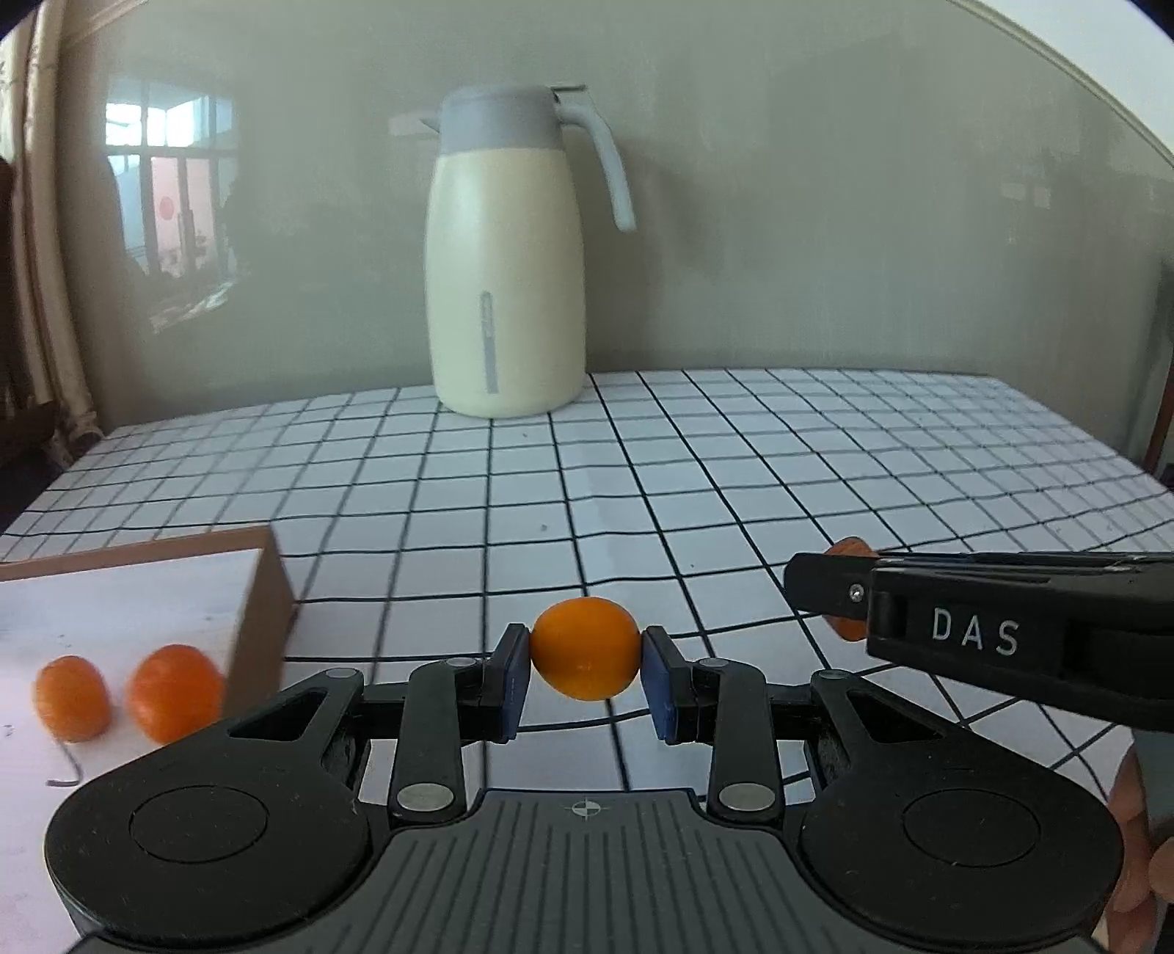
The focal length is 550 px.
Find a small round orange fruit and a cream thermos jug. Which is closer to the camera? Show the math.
Small round orange fruit: pixel (585, 643), depth ≈ 13.7 cm
Cream thermos jug: pixel (503, 243), depth ≈ 36.3 cm
Compare the depths: 13.7 < 36.3
Closer: small round orange fruit
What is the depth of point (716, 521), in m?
0.30
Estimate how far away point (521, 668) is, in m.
0.12
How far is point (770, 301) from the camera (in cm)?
54.2
